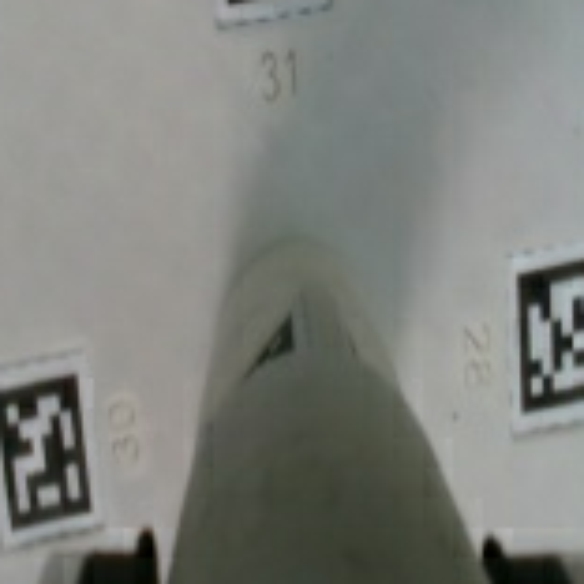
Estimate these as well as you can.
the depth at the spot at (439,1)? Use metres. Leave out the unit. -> 0.134
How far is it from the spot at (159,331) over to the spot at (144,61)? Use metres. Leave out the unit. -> 0.036
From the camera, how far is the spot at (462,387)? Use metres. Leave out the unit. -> 0.145
